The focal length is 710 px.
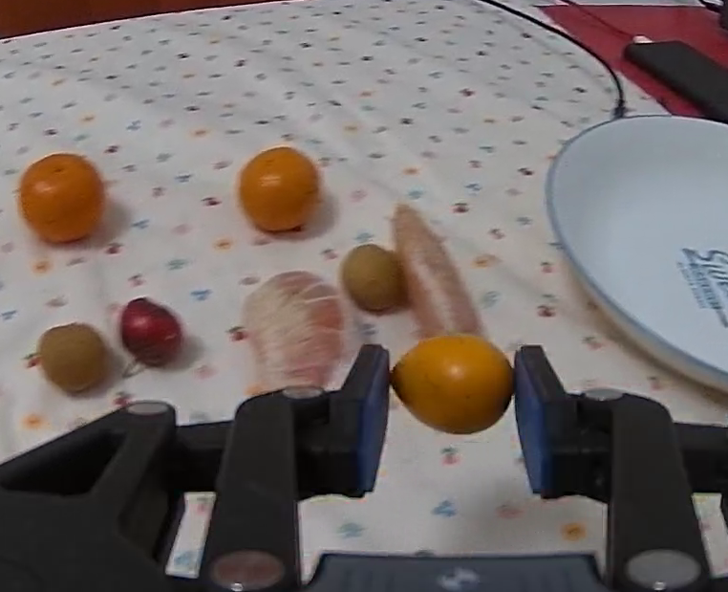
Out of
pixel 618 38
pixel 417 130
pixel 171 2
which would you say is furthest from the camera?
pixel 171 2

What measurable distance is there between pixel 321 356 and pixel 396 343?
0.144ft

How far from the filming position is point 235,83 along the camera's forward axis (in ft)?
1.45

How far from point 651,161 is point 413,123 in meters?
0.14

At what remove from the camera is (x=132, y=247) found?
32.3 cm

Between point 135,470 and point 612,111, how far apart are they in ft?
1.44

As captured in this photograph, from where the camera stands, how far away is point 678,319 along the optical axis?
0.30m

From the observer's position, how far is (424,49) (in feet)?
1.63

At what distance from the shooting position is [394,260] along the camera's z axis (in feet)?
0.98

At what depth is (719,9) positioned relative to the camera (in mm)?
589

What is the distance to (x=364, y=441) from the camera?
4.41 inches

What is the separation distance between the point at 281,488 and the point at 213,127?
1.101 ft

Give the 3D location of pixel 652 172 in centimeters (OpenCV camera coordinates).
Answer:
(15.8, -6.6, 36.3)

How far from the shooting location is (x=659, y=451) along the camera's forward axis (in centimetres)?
8.6

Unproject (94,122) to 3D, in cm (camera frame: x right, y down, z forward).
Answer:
(-16.5, -9.8, 39.7)

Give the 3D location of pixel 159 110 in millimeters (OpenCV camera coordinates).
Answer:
(-124, -106, 401)

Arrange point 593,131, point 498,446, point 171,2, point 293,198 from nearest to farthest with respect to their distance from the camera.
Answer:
point 498,446
point 293,198
point 593,131
point 171,2

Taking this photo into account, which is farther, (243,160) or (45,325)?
(243,160)

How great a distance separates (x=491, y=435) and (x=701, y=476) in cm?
16.8

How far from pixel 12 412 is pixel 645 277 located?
28.6cm

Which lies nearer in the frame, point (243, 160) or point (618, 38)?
point (243, 160)

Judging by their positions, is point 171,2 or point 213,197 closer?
point 213,197

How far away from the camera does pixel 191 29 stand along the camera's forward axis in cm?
50.1
